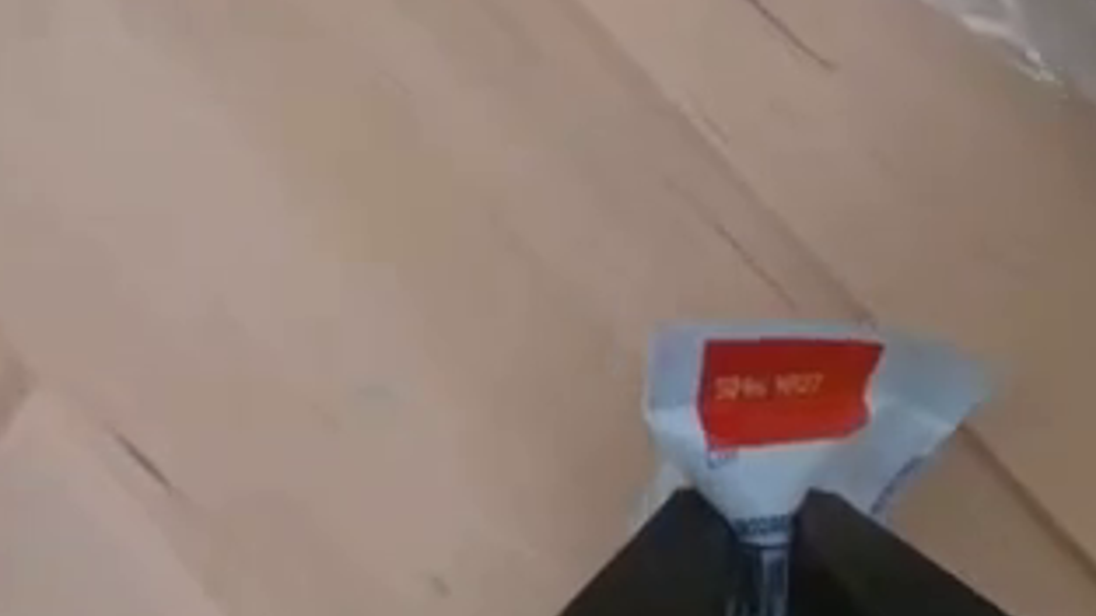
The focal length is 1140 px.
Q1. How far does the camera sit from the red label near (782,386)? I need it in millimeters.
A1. The red label near (782,386) has a depth from the camera of 111 mm.

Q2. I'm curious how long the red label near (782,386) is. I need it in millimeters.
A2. A ruler laid along the red label near (782,386) would read about 17 mm.

